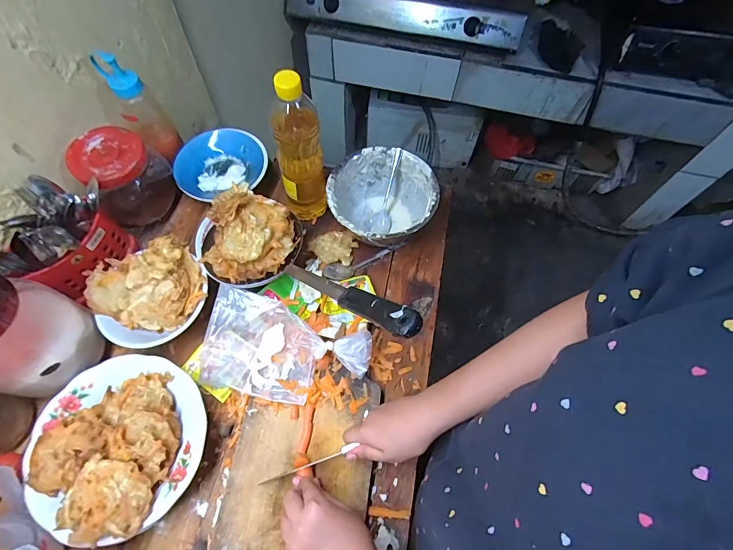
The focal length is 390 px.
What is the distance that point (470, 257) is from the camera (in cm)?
155.2

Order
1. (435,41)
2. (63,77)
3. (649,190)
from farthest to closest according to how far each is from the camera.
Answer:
(649,190)
(435,41)
(63,77)

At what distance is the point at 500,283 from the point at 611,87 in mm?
723

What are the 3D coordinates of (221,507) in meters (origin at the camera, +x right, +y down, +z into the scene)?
(-0.179, 0.287, 0.476)

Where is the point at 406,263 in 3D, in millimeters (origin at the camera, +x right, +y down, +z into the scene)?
(68, -20, 647)

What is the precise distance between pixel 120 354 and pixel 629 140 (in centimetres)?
180.0

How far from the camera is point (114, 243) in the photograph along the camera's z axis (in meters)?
0.583

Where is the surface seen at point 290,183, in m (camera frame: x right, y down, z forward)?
(-0.117, -0.141, 0.594)

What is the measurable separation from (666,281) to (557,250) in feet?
4.553

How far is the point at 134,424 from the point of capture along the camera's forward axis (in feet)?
1.547

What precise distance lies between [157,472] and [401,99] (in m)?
1.362

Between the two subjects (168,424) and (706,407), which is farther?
(168,424)

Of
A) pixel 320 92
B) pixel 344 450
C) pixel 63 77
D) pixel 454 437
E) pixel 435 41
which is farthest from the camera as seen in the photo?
pixel 320 92

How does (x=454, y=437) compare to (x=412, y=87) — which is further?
(x=412, y=87)

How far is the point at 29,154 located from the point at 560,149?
1673 mm

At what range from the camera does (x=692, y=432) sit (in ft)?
0.638

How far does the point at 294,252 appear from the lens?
1.948 feet

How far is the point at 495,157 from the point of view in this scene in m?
1.628

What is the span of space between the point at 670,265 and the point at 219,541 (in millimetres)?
544

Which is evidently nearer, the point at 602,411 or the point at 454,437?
the point at 602,411

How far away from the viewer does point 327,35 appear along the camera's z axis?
117.1cm

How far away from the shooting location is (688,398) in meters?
0.201

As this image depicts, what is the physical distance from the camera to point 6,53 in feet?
1.545
